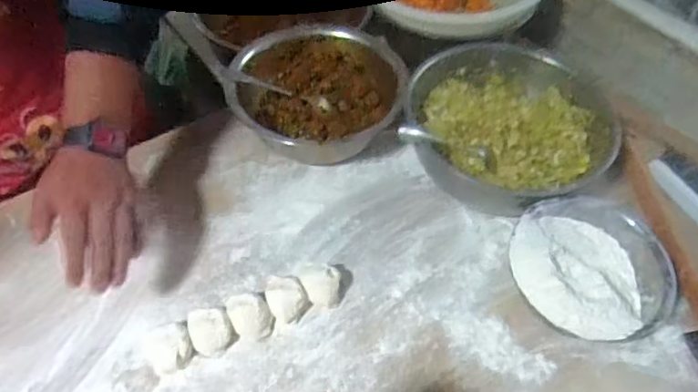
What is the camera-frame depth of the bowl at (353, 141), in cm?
84.2
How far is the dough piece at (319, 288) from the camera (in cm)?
66.9
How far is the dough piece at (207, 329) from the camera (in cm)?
63.6
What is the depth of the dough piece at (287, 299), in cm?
66.3
